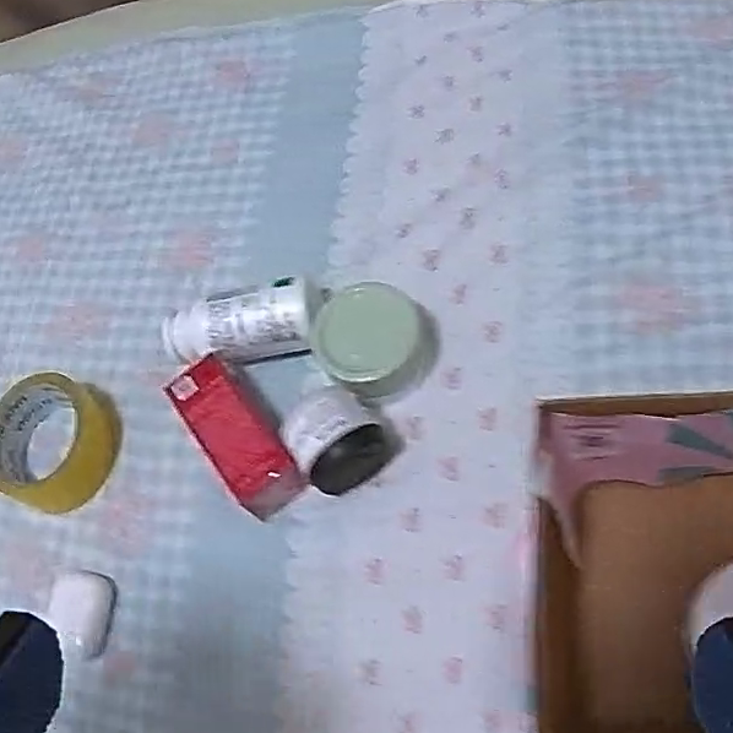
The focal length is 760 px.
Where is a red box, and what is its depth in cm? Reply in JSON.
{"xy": [237, 438], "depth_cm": 45.3}
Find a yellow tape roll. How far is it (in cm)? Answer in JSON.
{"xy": [39, 398], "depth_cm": 52.6}
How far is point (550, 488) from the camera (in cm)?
34.0
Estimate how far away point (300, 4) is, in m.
0.676
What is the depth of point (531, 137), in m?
0.538
